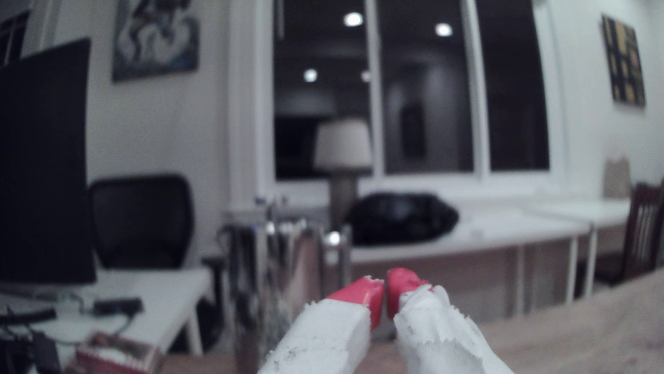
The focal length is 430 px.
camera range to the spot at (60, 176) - 58.7 centimetres
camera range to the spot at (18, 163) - 55.2 centimetres
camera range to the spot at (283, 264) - 35.2 centimetres
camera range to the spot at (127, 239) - 117.7 centimetres
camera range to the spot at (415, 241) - 135.4 centimetres
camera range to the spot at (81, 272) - 60.5 centimetres
